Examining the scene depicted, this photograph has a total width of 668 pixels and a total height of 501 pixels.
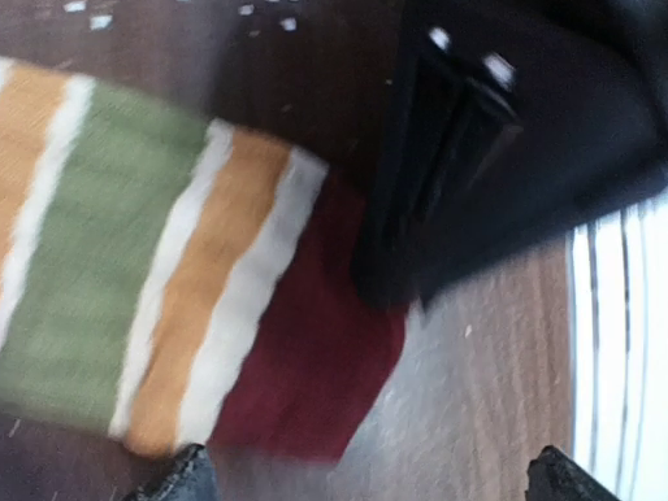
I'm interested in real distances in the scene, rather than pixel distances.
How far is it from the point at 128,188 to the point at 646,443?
0.282 m

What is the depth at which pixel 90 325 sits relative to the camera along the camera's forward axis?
0.097 metres

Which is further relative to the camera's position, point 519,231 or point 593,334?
point 593,334

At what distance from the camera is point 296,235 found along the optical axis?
0.115m

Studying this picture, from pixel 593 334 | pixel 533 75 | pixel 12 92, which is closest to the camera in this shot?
pixel 533 75

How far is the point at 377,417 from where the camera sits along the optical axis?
128 millimetres

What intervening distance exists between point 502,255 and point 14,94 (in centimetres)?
12.3

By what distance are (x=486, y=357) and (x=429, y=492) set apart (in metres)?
0.053

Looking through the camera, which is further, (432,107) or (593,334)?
(593,334)

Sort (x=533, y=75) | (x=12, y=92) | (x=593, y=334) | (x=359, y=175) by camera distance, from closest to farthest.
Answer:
(x=533, y=75) < (x=12, y=92) < (x=359, y=175) < (x=593, y=334)

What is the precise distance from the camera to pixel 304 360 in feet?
0.379

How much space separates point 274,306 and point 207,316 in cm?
1.8

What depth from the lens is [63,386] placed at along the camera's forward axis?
9.3cm

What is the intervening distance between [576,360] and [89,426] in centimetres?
18.2

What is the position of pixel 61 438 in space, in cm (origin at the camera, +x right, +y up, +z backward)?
(-7.2, -4.8, -9.3)

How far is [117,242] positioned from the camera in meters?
0.100

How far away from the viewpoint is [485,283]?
143mm

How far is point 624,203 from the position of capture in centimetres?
7.7

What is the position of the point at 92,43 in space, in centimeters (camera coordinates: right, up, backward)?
(-6.4, 5.3, -9.4)

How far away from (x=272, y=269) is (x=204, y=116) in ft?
0.144

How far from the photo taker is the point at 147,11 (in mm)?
100

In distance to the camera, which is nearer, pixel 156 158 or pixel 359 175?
pixel 156 158

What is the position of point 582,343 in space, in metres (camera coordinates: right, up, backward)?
(0.108, -0.041, -0.167)
